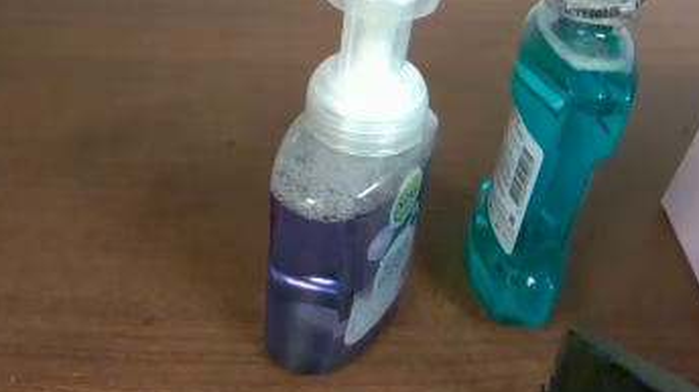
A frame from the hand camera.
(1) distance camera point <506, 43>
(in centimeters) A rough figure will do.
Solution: 53 cm.
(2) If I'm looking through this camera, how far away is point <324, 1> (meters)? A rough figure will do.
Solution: 0.57 m.
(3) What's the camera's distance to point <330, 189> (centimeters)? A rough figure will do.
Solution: 23 cm.
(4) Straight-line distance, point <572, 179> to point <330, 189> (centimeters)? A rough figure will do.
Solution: 10 cm.
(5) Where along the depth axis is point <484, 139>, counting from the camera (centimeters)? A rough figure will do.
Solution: 42 cm.
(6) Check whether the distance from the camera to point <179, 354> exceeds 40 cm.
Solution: Nope.
